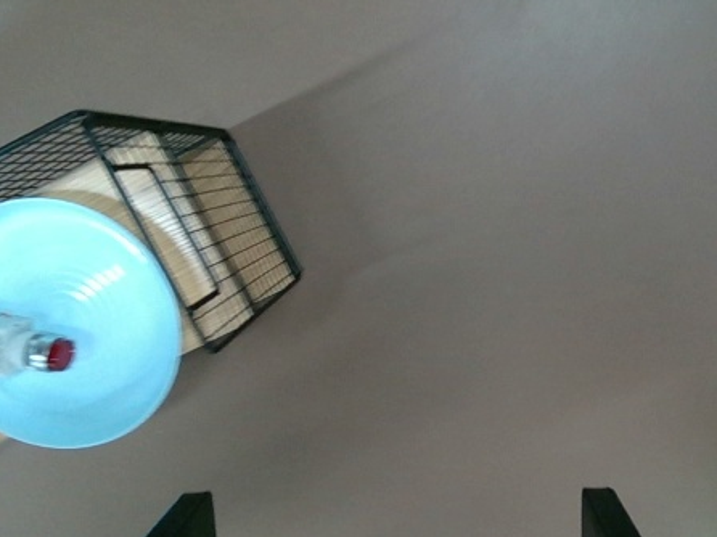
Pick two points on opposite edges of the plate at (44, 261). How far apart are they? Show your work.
Actual size ≈ 17.3 cm
Edges: (52, 200), (52, 446)
Size in the image = 446 - 200 = 246 px
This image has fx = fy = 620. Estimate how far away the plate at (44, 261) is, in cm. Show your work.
Depth = focal length · actual size / size in the image = 620 · 17.3 / 246 = 43.6 cm
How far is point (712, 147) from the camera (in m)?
0.581
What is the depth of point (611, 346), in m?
0.622
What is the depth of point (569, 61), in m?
0.568
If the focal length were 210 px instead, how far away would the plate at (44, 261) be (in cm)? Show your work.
Depth = focal length · actual size / size in the image = 210 · 17.3 / 246 = 14.8 cm
